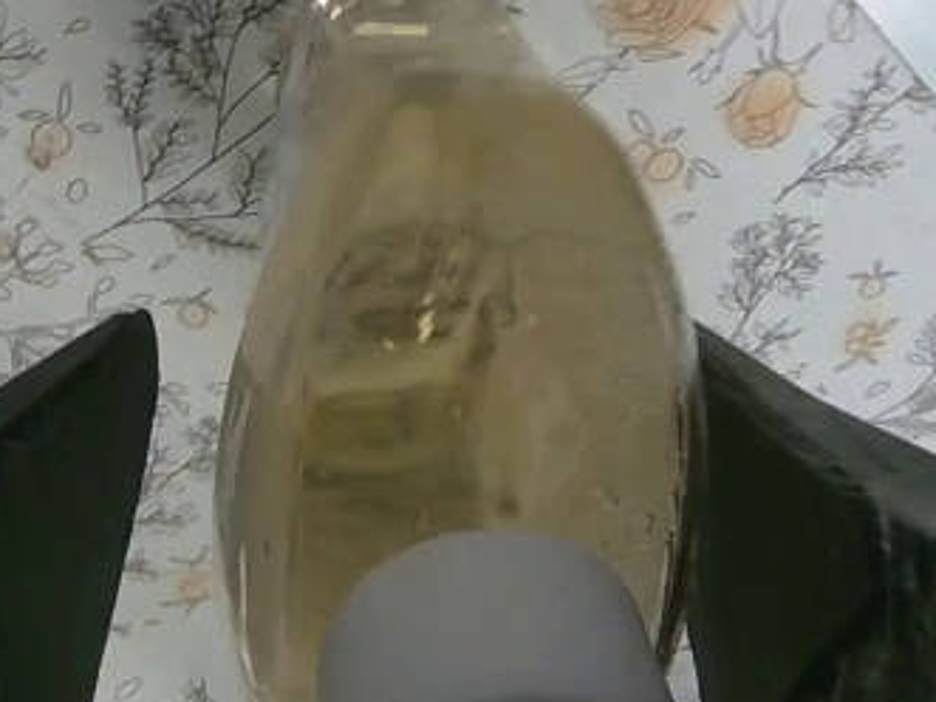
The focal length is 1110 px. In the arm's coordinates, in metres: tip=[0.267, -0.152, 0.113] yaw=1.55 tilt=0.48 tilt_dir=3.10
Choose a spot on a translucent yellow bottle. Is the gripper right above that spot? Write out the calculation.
Translucent yellow bottle: pixel (451, 437)
Spot straight below the gripper: (397, 329)
Offset right in the image: about 0.006 m
Offset up in the image: about 0.008 m (as if seen from straight overhead; perspective puts the point's pixel below the landing spot)
Image right, in the arm's axes = (cos(yaw), sin(yaw)) = (cos(1.55), sin(1.55)) = (0.021, 1.000)
Image up, in the arm's axes = (-sin(yaw), cos(yaw)) = (-1.000, 0.021)
Move = offset right * image right + offset up * image up = 0.006 * (0.021, 1.000) + 0.008 * (-1.000, 0.021) = (-0.008, 0.006) m
Goal = tip + move = (0.267, -0.152) + (-0.008, 0.006) = (0.259, -0.146) m
Distance to move = sqrt((-0.008)^2 + 0.006^2) = 0.010 m
Lined up (within 0.02 m)? 0.010 < 0.02, so yes
